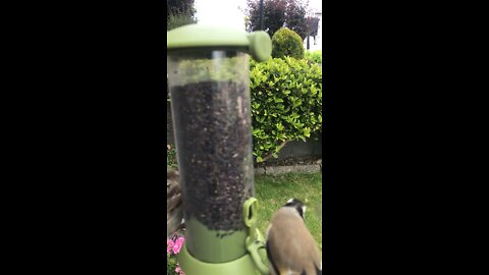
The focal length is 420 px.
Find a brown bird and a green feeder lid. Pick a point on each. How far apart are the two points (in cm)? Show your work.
Brown bird: pixel (173, 203), depth ≈ 45.5 cm
Green feeder lid: pixel (220, 39), depth ≈ 37.4 cm
Difference across the image ≈ 16.8 cm
Depth difference = 45.5 − 37.4 = 8.1 cm
Straight-line distance = √(difference across the image² + depth difference²) = √(16.8² + 8.1²) = 18.7 cm
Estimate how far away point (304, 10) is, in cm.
42.6
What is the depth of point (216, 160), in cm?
42.4
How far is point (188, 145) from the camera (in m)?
0.421
